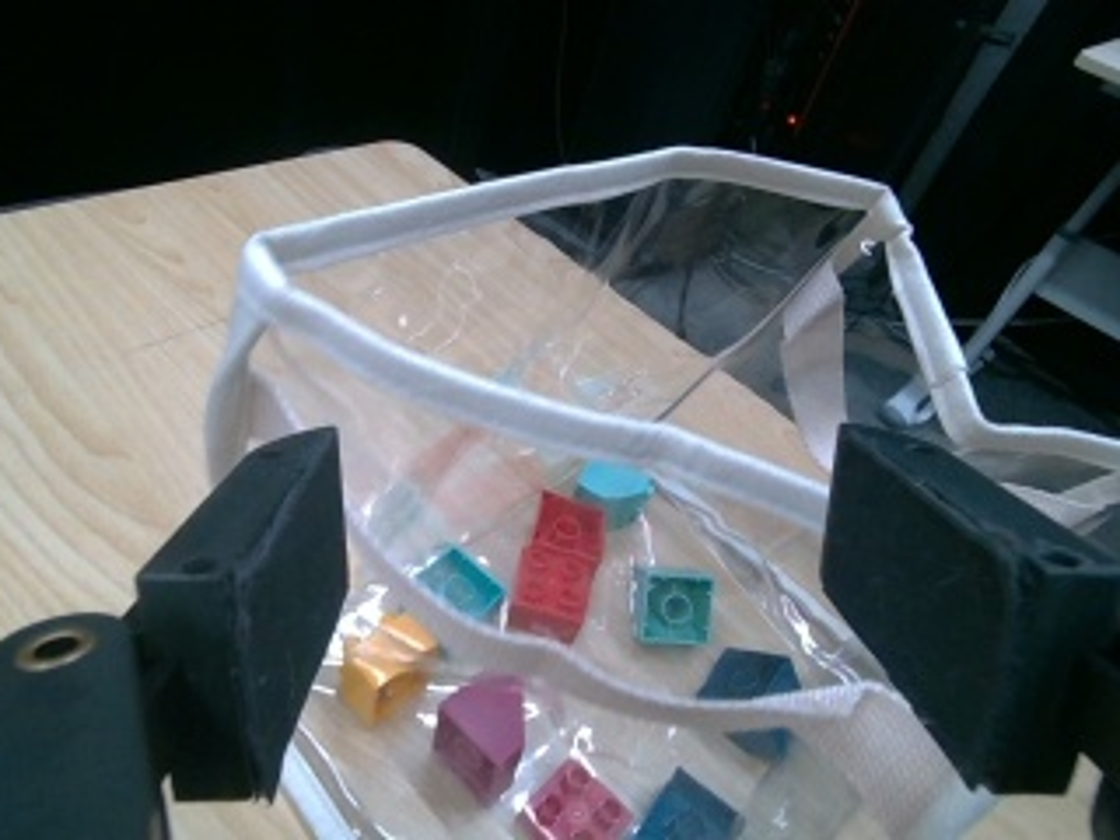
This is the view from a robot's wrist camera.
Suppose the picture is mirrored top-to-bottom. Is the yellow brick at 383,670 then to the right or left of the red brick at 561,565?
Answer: Left.
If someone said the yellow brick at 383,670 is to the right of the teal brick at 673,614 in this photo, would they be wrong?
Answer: Yes.
